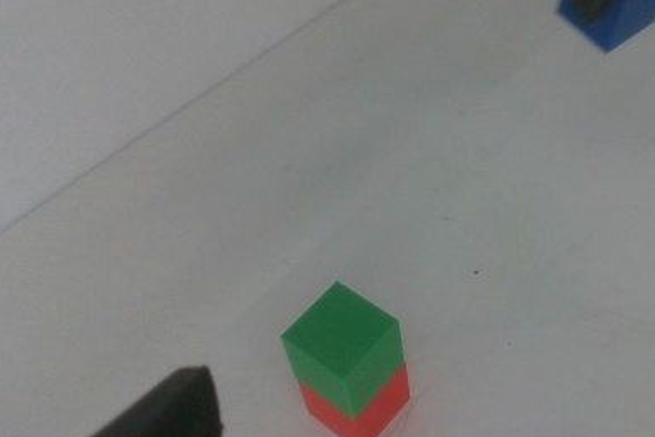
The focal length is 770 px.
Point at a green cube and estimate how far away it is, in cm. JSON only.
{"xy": [342, 339], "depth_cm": 43.5}
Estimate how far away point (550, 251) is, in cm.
62.0
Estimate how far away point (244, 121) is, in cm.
76.2
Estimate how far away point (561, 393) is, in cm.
53.5
